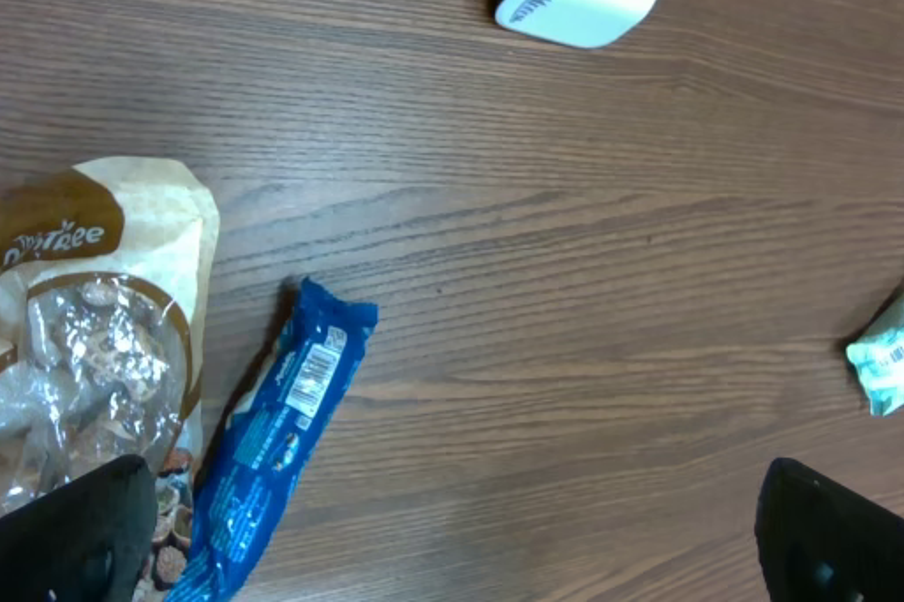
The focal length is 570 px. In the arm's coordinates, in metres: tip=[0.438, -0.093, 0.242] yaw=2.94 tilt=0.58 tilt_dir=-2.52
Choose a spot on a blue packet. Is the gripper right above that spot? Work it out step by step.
Blue packet: pixel (279, 418)
Where the gripper would land: (267, 328)
Gap right in the picture: about 0.001 m
Gap up in the picture: about -0.042 m
Picture right, in the arm's axes = (cos(yaw), sin(yaw)) = (cos(2.94), sin(2.94)) = (-0.980, 0.200)
Picture up, in the arm's axes = (-sin(yaw), cos(yaw)) = (-0.200, -0.980)
Move = gap right * picture right + gap up * picture up = 0.001 * (-0.980, 0.200) + (-0.042) * (-0.200, -0.980) = (0.007, 0.041) m
Target = tip + move = (0.438, -0.093) + (0.007, 0.041) = (0.445, -0.052) m
Distance to move = sqrt(0.007^2 + 0.041^2) = 0.042 m
Lined up (within 0.02 m)? 0.042 >= 0.02, so no
